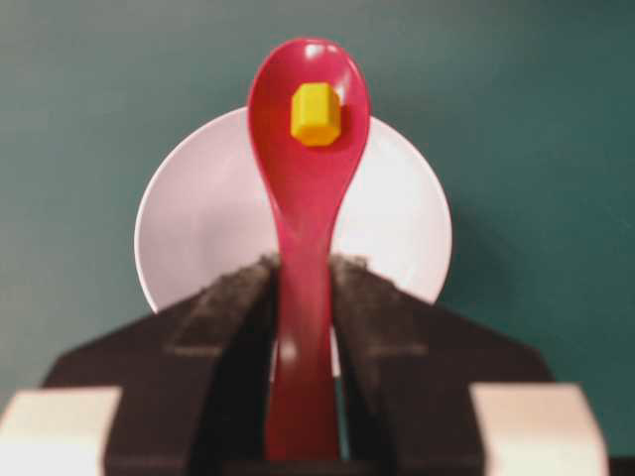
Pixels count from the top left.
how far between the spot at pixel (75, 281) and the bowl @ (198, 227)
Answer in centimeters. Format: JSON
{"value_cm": 8.4}

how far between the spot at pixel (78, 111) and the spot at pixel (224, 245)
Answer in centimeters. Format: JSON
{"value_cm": 15.5}

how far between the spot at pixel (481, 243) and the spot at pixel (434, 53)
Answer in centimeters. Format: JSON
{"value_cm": 15.3}

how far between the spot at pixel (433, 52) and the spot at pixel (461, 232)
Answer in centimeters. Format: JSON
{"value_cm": 14.6}

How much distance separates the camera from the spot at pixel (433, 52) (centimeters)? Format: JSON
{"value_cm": 45.8}

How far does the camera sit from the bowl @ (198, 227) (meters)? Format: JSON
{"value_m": 0.357}

